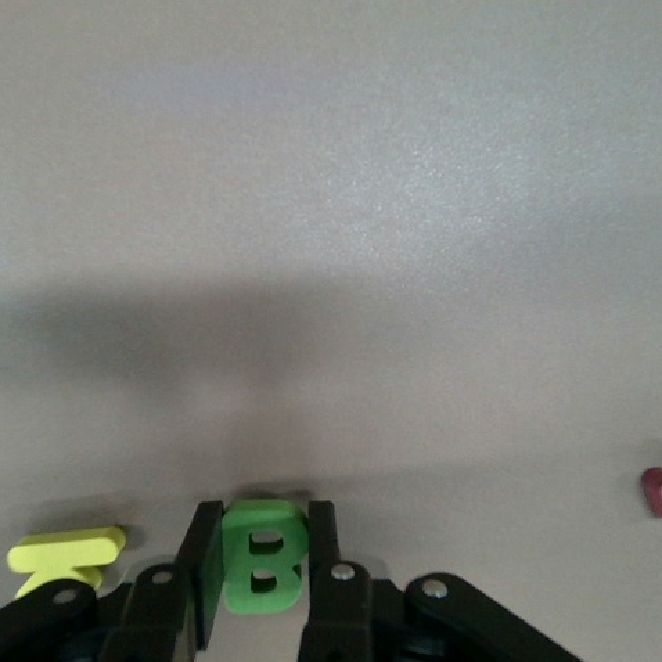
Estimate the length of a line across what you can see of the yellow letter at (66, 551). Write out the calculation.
Real size ≈ 3.6 cm
Edges: (10, 569), (125, 534)
Size in pixels = √((125 − 10)² + (569 − 534)²) = 120 px
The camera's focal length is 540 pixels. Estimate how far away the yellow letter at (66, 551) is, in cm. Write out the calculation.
Distance = focal length × real size ÷ size in pixels = 540 × 3.6 ÷ 120 = 16.2 cm
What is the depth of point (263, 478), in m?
0.166
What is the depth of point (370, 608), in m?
0.105
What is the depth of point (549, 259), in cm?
15.8
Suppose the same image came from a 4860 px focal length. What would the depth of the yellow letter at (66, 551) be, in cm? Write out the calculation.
Distance = focal length × real size ÷ size in pixels = 4860 × 3.6 ÷ 120 = 145.8 cm
